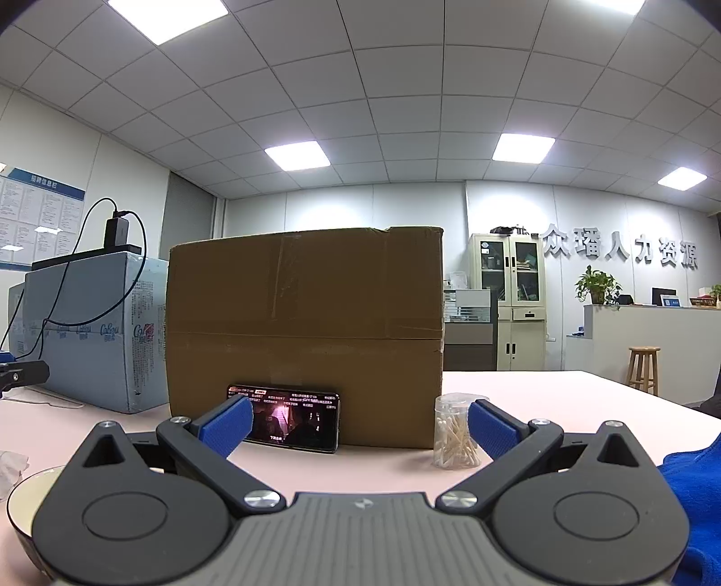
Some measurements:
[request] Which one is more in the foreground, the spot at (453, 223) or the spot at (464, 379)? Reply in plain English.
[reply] The spot at (464, 379) is closest.
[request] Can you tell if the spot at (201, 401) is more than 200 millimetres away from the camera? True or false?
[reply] True.
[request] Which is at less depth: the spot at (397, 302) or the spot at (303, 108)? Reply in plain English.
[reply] The spot at (397, 302) is nearer the lens.
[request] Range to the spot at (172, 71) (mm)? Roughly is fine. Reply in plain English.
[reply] It's 1751 millimetres away.
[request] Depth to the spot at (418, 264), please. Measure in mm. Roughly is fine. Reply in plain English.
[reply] Approximately 426 millimetres.
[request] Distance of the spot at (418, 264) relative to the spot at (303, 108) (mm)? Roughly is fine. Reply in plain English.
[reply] My estimate is 2871 millimetres.
